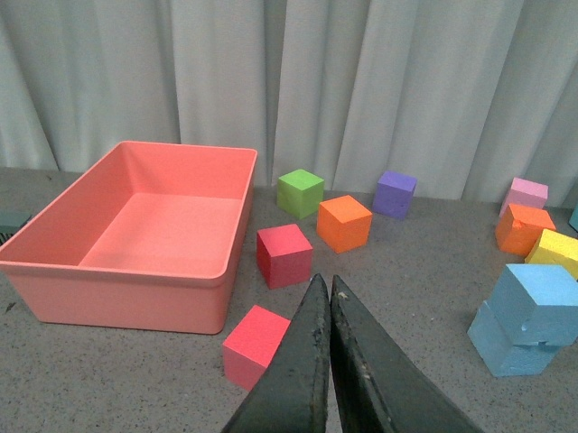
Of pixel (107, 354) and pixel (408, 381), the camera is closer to pixel (408, 381).
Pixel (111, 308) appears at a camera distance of 40.1 cm.
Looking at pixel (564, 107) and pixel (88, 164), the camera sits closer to pixel (564, 107).
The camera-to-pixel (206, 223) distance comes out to 62.1 cm.
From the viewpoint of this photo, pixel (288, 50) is 59.1 cm away.
